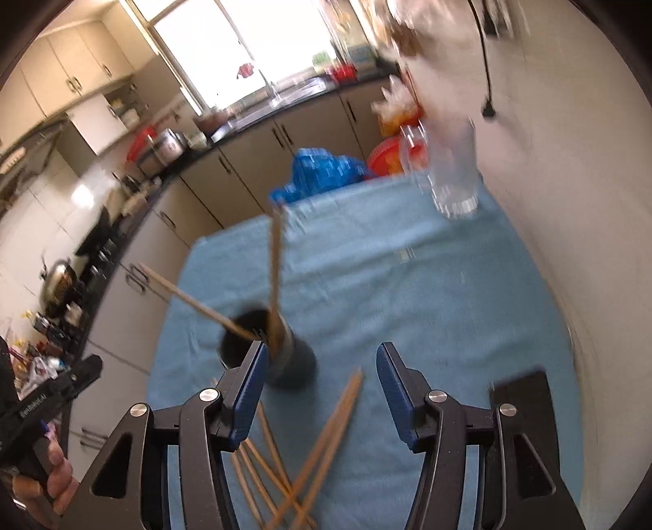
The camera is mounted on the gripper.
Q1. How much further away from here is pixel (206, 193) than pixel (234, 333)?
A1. Approx. 119.5 centimeters.

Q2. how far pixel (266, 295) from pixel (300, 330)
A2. Approx. 9.9 centimeters.

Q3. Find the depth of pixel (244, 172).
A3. Approx. 136.5 centimeters.

